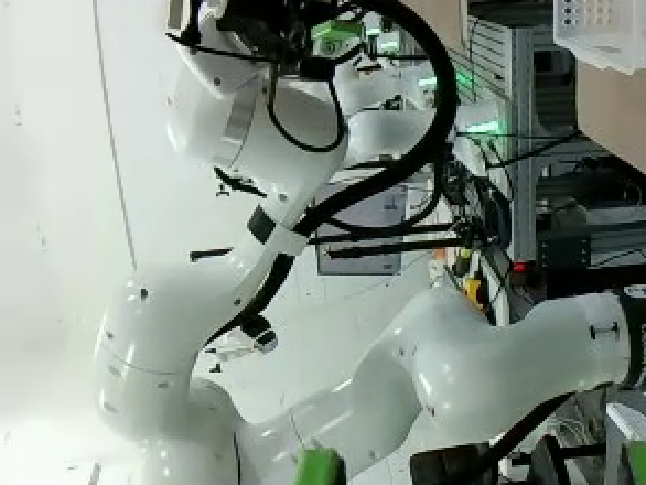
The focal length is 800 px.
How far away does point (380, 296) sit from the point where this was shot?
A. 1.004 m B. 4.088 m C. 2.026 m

B

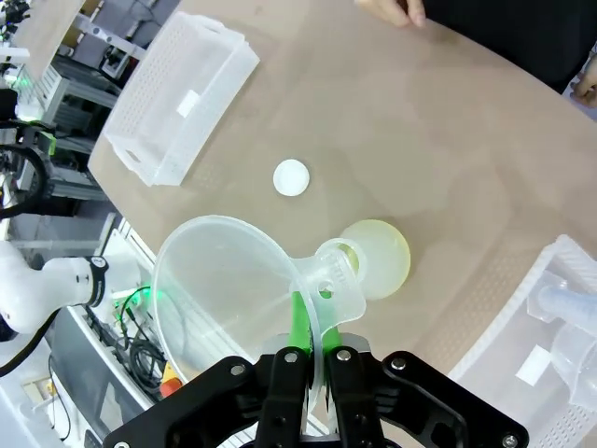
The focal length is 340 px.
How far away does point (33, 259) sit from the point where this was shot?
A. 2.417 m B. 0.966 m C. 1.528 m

A

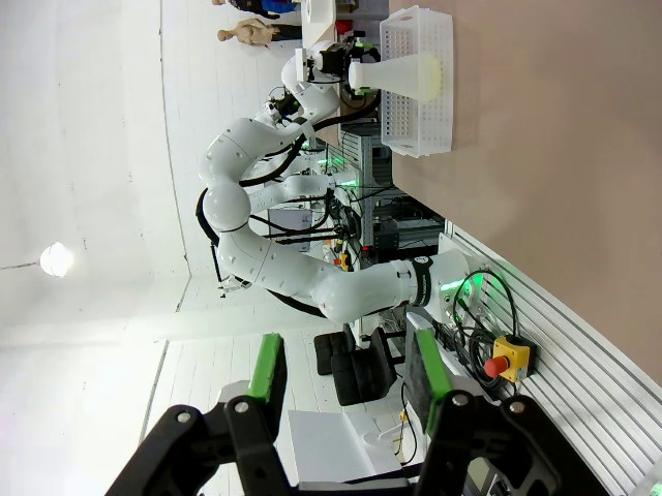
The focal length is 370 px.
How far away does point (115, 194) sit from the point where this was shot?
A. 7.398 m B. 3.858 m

B

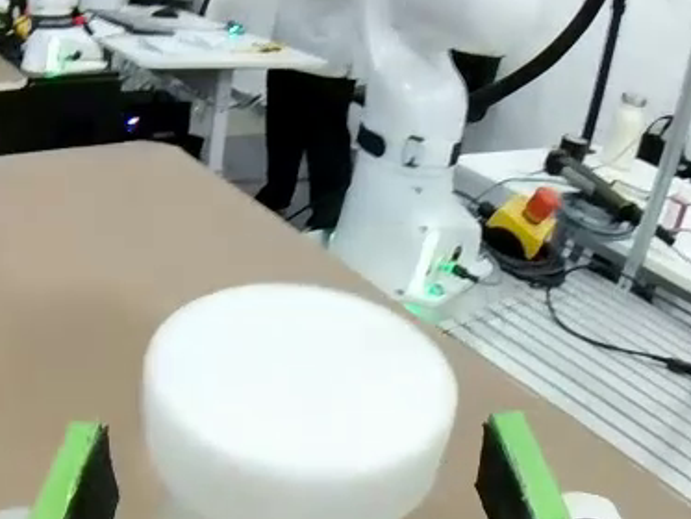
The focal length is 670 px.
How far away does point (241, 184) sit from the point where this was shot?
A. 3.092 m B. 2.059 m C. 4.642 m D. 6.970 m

A

